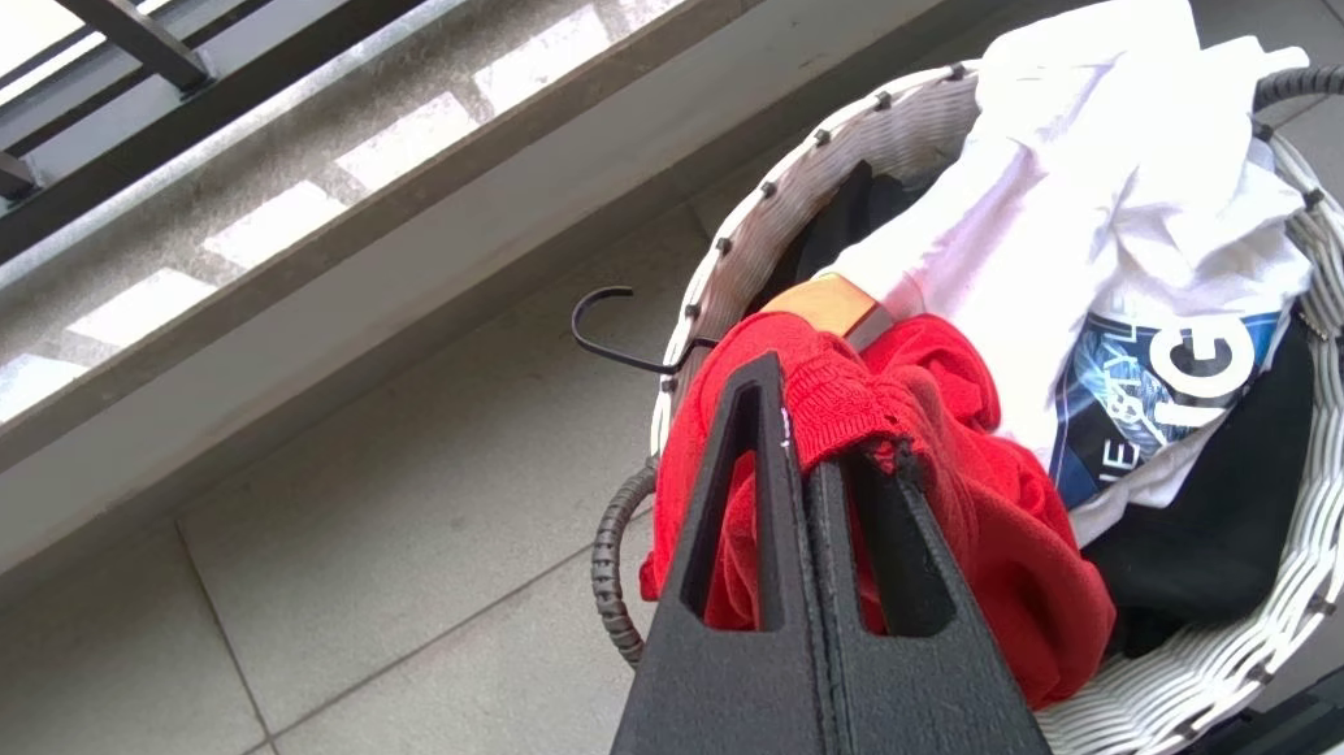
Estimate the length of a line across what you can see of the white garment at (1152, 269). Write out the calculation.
True size ≈ 18.2 cm
Edges: (969, 136), (1268, 353)
Size in pixels = sqrt((1268 - 969)^2 + (353 - 136)^2) = 369 px
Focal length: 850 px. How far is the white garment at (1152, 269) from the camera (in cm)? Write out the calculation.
Depth = focal length * true size / size in pixels = 850 * 18.2 / 369 = 41.9 cm
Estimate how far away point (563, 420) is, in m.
0.807
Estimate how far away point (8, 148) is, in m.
0.527
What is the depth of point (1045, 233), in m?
0.433
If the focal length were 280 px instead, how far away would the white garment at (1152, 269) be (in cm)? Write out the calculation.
Depth = focal length * true size / size in pixels = 280 * 18.2 / 369 = 13.8 cm
